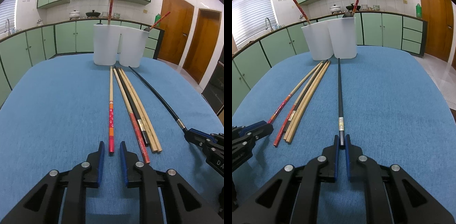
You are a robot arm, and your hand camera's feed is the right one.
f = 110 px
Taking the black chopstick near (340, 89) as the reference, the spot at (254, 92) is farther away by 74 mm.
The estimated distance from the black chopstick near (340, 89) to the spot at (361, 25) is 2002 mm.
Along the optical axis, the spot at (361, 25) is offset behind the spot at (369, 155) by 1305 mm.
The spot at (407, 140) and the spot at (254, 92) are 410 mm apart.
